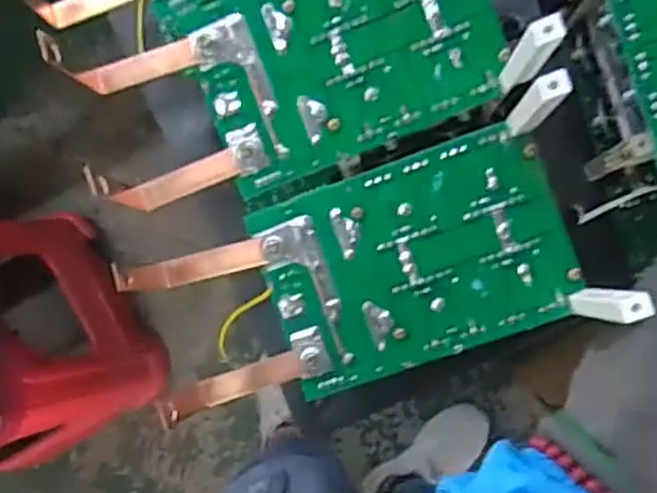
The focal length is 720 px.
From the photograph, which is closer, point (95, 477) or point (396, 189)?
point (396, 189)

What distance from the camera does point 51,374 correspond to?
0.949m

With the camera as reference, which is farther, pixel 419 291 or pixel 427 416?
pixel 427 416

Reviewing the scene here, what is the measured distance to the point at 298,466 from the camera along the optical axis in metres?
0.813

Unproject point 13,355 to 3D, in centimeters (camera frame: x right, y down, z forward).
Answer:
(-40.5, 14.0, 89.6)

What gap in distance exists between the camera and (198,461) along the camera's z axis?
50.11 inches

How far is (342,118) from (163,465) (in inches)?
40.79

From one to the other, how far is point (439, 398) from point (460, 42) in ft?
2.978

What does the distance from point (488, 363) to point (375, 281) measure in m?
0.848

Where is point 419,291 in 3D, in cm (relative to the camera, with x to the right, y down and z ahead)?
(5.1, 2.6, 40.6)

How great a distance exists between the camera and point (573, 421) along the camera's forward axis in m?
0.395

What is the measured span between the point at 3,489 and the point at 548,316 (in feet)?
4.064

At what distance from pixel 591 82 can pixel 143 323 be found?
1.048 m

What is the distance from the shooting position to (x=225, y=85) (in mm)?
417

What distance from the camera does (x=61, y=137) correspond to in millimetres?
1272

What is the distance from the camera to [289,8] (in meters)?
0.417

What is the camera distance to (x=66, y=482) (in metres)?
1.295

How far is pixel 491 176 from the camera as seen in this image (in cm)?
40.5

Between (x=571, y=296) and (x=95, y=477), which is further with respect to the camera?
(x=95, y=477)

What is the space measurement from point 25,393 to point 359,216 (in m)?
0.648

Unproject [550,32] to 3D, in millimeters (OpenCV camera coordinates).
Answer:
(96, -92, 324)
